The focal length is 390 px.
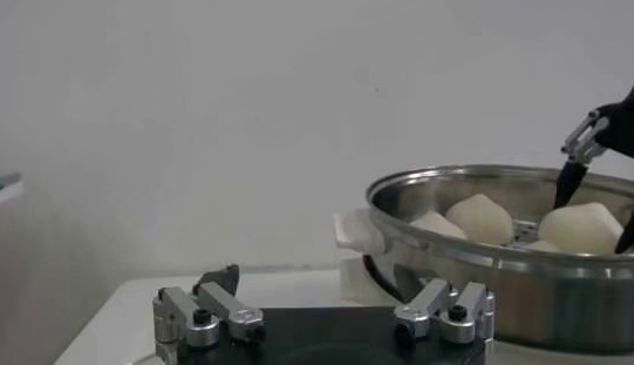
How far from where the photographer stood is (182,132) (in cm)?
65.1

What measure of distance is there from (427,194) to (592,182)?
0.181 m

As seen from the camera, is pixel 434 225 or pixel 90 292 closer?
pixel 434 225

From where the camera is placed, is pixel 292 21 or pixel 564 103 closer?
pixel 292 21

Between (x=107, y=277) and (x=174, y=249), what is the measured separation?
0.143 m

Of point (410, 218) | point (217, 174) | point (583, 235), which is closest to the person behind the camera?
point (583, 235)

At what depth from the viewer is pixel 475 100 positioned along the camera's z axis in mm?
674

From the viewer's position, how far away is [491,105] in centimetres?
67.8

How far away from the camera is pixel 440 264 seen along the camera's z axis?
29.9 centimetres

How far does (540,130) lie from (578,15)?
0.193 metres

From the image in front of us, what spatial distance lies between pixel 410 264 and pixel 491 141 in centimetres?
46.0

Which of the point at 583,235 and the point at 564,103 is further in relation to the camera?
the point at 564,103

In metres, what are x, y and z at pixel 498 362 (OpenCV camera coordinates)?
(0.134, 0.133, 0.290)

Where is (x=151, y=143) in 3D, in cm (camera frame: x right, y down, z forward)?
(-28.7, -6.7, 65.2)

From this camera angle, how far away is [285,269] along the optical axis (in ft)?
2.378

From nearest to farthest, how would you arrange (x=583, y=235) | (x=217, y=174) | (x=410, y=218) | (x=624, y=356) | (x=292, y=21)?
(x=624, y=356)
(x=583, y=235)
(x=410, y=218)
(x=292, y=21)
(x=217, y=174)

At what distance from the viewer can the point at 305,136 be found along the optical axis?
0.668 metres

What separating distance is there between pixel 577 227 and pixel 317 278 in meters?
0.413

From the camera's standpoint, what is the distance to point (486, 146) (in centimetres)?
69.6

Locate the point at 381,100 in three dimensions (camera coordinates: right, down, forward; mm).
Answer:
(109, -139, 662)

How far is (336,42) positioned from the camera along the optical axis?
63.3cm

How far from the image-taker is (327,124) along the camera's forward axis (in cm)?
66.5

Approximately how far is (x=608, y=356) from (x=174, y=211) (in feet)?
2.040
